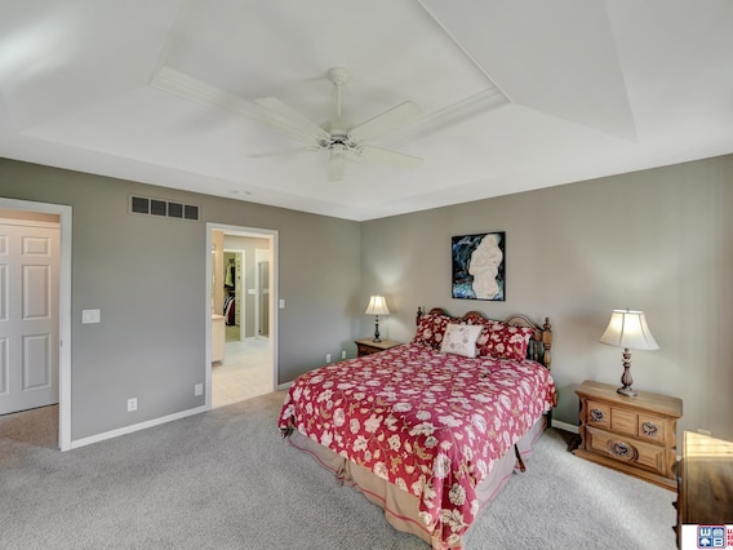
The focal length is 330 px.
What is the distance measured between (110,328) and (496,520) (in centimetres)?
353

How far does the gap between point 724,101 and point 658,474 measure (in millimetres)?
2494

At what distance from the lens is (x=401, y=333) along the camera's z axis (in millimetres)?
4856

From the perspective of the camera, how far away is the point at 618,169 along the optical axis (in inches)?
117

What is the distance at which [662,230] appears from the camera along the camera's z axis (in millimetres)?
2844

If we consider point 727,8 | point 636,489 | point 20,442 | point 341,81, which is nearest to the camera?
point 727,8

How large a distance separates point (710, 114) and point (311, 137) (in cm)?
237

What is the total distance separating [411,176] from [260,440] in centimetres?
293

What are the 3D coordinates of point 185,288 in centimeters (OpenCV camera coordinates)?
(-197, 15, 360)

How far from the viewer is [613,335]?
2.73 metres

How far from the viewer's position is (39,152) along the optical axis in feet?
8.30

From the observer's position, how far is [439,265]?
441 cm

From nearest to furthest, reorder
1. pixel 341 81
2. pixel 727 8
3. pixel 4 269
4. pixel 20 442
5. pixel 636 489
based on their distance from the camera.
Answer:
pixel 727 8 < pixel 341 81 < pixel 636 489 < pixel 20 442 < pixel 4 269

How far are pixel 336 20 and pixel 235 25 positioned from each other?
49 centimetres

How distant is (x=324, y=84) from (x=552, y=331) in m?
3.11

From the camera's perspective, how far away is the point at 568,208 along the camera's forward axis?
11.0 feet

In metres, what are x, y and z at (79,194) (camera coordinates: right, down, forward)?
(-2.56, -0.72, 2.95)

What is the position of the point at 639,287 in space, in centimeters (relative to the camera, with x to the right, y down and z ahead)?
(240, 11, 295)

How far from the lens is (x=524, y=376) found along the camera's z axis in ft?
9.49

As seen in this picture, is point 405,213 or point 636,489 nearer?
point 636,489

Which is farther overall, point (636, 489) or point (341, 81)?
point (636, 489)

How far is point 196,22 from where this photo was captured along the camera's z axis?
62.5 inches
